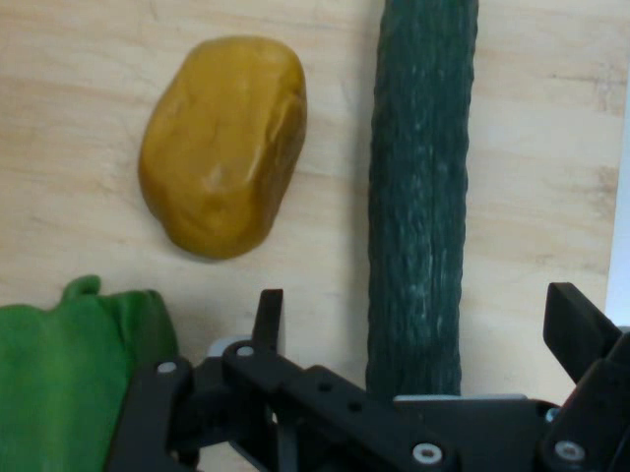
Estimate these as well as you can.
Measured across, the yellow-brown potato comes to 6 centimetres.
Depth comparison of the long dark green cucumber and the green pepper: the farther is the long dark green cucumber.
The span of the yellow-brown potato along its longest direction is 9 centimetres.
